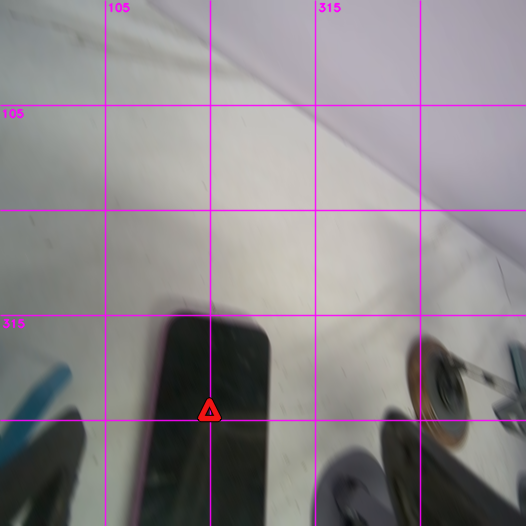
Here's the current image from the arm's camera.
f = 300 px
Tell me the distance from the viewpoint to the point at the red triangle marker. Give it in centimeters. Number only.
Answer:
16.0
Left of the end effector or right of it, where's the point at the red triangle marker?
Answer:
left
